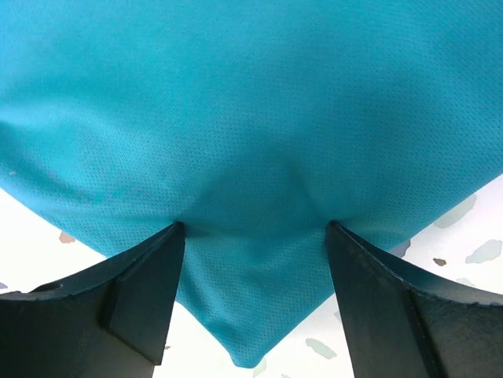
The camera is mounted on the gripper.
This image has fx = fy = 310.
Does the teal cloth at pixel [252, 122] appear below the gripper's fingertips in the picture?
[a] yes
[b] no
b
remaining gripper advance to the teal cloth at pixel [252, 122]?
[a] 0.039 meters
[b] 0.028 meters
b
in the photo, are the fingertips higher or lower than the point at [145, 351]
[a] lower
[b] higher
b
